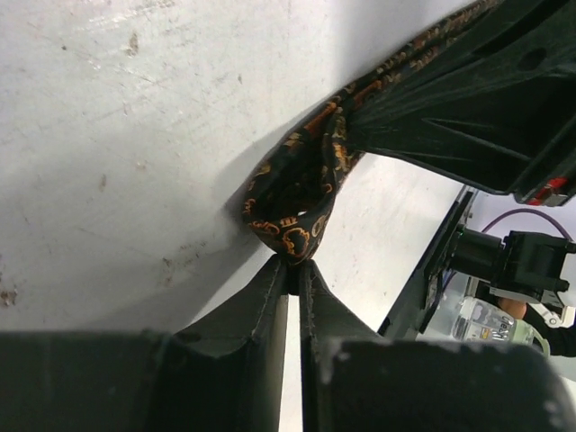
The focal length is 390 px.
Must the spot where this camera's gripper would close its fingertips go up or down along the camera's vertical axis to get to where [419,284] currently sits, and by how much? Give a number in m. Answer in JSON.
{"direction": "down", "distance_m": 0.064}

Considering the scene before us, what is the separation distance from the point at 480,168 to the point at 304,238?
9.3cm

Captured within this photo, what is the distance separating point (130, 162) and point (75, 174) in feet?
0.046

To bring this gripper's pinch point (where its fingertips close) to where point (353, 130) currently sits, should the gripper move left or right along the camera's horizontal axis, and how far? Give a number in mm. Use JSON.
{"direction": "right", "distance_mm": 27}

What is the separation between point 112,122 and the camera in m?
0.095

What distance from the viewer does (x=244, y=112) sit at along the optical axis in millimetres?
131

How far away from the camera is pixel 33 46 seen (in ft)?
0.255

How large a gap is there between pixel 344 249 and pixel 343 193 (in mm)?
41

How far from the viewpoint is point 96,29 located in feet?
0.284

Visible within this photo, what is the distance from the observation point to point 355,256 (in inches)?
10.01

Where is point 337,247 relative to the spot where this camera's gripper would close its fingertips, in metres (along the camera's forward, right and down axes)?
(0.077, 0.026, -0.001)

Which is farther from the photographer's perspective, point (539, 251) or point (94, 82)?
point (539, 251)

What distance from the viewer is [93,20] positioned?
0.280ft

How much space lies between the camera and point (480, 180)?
0.174 meters

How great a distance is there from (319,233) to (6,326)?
3.94 inches

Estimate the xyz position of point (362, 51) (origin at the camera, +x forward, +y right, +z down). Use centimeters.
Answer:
(18.6, 3.6, -7.9)

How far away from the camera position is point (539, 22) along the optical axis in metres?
0.137

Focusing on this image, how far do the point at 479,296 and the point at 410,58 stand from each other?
0.890m

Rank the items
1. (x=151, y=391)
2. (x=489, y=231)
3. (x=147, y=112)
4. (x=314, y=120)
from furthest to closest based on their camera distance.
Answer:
(x=489, y=231) > (x=314, y=120) > (x=147, y=112) > (x=151, y=391)

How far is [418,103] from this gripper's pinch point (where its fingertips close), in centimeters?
8.1

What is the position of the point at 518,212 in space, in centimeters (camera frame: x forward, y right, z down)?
(75.5, 46.5, -0.6)

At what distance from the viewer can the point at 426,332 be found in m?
0.592

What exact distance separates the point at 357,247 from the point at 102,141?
7.36 inches

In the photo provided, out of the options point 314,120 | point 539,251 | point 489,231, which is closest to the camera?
point 314,120

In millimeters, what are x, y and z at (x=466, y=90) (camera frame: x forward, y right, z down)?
(142, 67, -47)

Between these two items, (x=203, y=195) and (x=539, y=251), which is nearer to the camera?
(x=203, y=195)

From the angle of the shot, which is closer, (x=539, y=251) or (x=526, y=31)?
(x=526, y=31)
